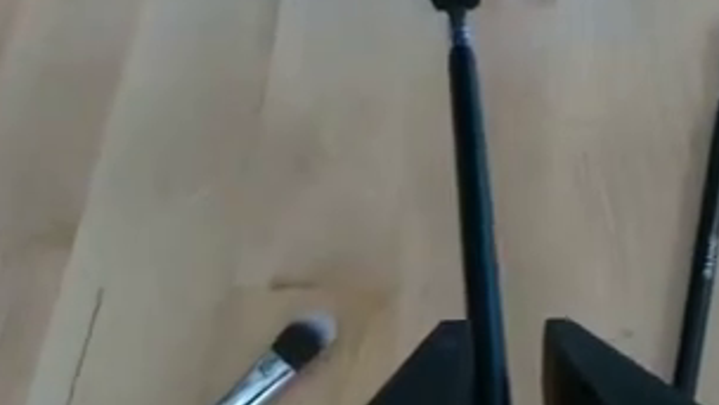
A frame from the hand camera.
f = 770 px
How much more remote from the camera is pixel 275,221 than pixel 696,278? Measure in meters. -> Approximately 0.035 meters.
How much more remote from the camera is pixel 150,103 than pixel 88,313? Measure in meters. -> Approximately 0.035 meters.
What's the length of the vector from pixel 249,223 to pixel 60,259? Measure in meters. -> Approximately 0.052 meters.
